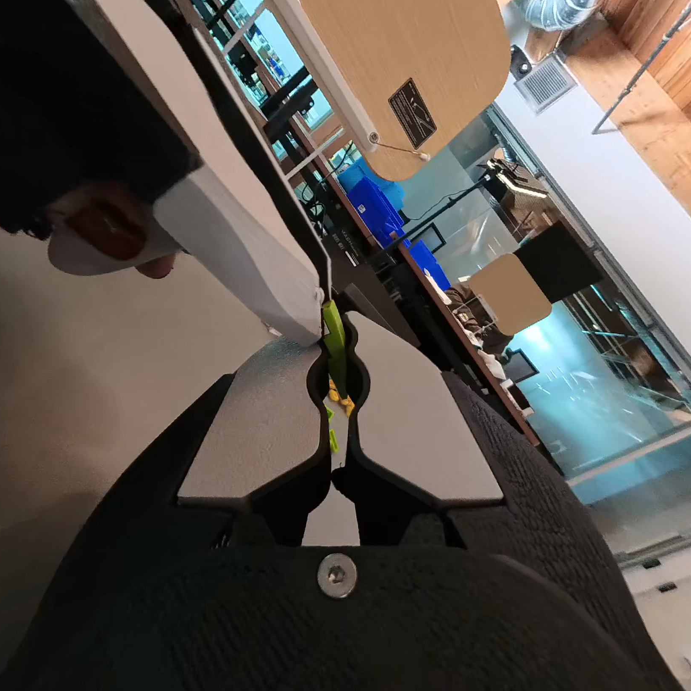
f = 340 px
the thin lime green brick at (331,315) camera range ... 10.6 cm
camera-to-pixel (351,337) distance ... 11.3 cm
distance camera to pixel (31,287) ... 12.7 cm
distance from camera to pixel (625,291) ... 338.3 cm
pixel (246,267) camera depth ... 7.7 cm
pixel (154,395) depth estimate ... 14.7 cm
